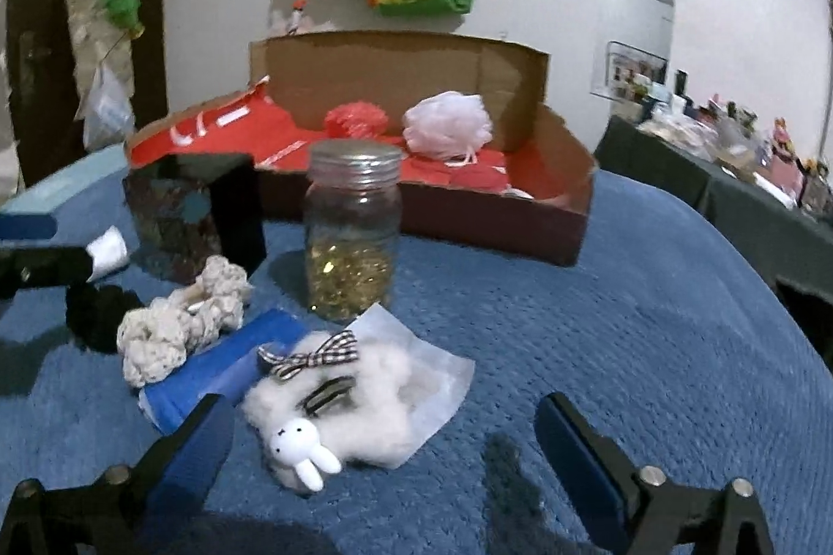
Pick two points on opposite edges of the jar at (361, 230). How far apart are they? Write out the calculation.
True size ≈ 4.1 cm
Endpoints: (305, 230), (398, 230)
Apparent size = 398 − 305 = 93 px
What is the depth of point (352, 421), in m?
0.110
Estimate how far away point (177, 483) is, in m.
0.069
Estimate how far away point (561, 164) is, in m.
0.250
